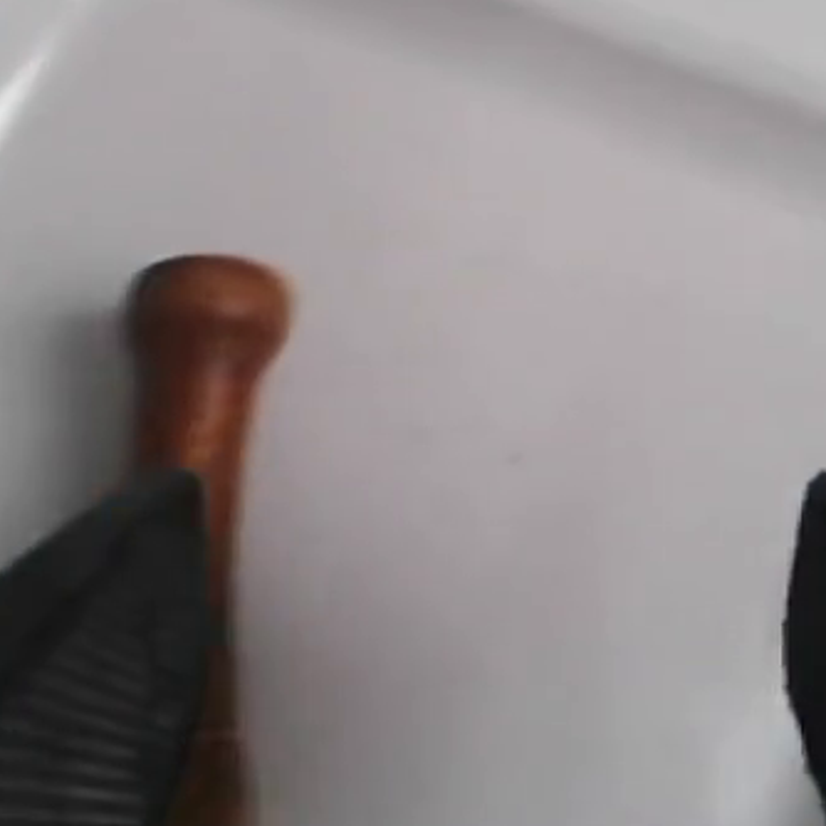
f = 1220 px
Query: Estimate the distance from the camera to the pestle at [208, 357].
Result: 18.0cm
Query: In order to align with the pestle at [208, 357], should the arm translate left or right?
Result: Left
